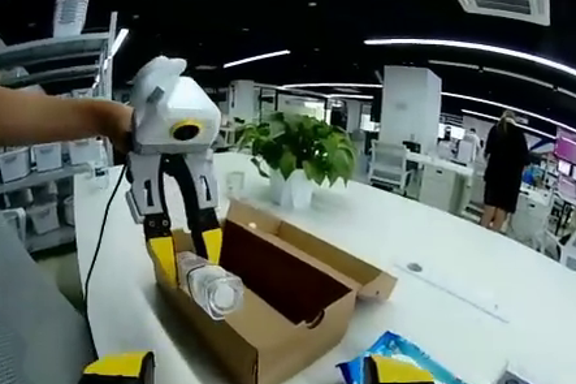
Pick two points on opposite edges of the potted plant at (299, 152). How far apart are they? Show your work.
Real size: about 23.9 cm
Opposite edges: (275, 114), (319, 183)
Apparent size = sqrt((319 - 275)^2 + (183 - 114)^2) = 82 px
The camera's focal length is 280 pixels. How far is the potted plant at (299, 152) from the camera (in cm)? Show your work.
Distance from the camera = focal length * real size / apparent size = 280 * 23.9 / 82 = 81.6 cm
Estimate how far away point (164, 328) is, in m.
0.359
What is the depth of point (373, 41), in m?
3.460
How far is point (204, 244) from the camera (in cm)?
25.3
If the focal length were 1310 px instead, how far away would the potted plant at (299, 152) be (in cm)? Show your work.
Distance from the camera = focal length * real size / apparent size = 1310 * 23.9 / 82 = 381.8 cm
